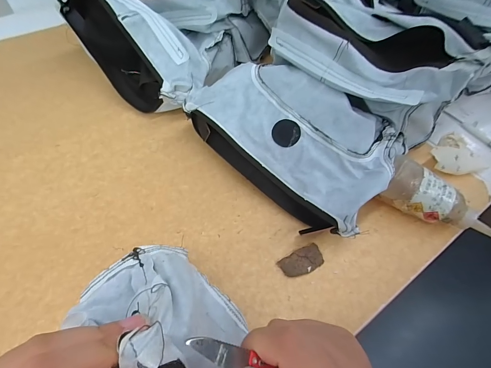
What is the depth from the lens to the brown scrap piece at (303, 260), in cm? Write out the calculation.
Edge pixels: (282, 272), (320, 251)
Real size parallel to the image plane ≈ 5.4 cm
Size in the image = √((320 − 282)² + (272 − 251)²) = 43 px
Focal length ≈ 280 px
Distance from the camera = focal length × real size ÷ size in the image = 280 × 5.4 ÷ 43 = 35.2 cm
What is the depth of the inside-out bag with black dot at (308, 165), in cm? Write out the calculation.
Edge pixels: (188, 95), (358, 231)
Real size parallel to the image plane ≈ 32.3 cm
Size in the image = √((358 − 188)² + (231 − 95)²) = 218 px
Distance from the camera = focal length × real size ÷ size in the image = 280 × 32.3 ÷ 218 = 41.5 cm
